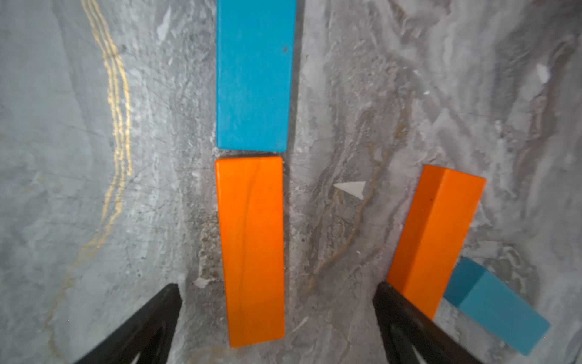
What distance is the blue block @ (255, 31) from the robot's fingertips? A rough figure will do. 11 centimetres
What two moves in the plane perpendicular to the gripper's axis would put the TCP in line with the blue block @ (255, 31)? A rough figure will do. left by 1 centimetre and up by 10 centimetres
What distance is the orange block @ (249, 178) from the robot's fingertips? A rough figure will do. 5 centimetres
